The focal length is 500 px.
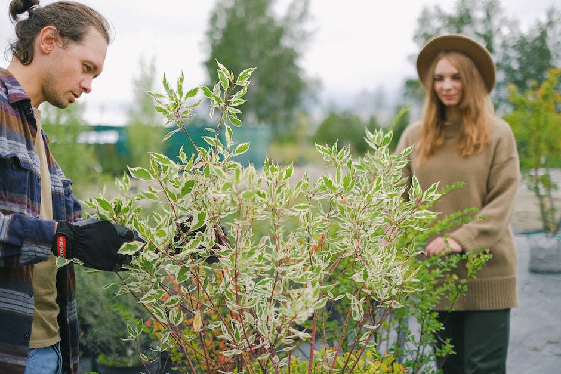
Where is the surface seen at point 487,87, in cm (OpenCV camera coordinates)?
(106, -51, 259)

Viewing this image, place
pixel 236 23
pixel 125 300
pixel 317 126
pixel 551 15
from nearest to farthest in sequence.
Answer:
pixel 125 300, pixel 551 15, pixel 236 23, pixel 317 126

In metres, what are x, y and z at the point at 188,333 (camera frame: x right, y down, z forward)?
(-0.38, 0.61, 2.10)

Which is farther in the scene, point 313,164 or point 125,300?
point 313,164

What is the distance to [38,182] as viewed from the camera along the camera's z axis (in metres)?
1.46

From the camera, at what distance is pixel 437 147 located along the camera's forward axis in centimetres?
248

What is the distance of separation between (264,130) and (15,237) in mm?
24440

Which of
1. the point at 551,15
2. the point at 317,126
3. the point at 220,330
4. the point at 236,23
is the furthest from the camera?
the point at 317,126

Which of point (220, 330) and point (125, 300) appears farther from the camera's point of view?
point (125, 300)

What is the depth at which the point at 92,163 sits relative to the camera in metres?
7.32

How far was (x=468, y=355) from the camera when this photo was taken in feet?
7.39

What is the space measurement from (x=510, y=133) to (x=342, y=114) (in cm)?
2884

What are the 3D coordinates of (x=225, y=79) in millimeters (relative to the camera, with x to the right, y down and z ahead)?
(-145, -282, 1323)

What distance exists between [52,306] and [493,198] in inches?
73.8

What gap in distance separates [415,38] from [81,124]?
1575 centimetres

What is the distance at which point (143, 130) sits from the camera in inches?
479

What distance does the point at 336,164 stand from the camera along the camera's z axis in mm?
1431

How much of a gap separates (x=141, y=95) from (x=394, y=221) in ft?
39.2

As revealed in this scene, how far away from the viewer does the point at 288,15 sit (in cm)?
2445

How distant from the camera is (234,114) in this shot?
1387mm

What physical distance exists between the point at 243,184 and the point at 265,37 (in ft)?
79.2

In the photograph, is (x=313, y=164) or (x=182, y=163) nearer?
(x=182, y=163)

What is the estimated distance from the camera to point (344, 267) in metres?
2.20
